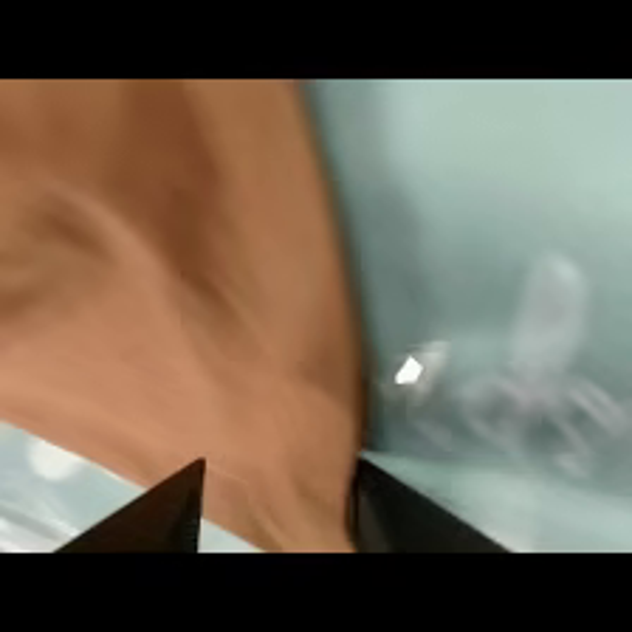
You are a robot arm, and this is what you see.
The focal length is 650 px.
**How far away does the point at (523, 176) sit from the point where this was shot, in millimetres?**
I'd say 110 millimetres.

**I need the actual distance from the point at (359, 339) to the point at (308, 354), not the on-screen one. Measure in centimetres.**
Best guess: 1.3 centimetres.

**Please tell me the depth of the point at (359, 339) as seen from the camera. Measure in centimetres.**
Roughly 14.9 centimetres from the viewpoint.

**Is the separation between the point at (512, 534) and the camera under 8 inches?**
yes

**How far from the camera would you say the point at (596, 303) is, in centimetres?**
It's roughly 11.6 centimetres from the lens.

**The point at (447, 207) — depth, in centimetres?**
It's about 11.9 centimetres away.

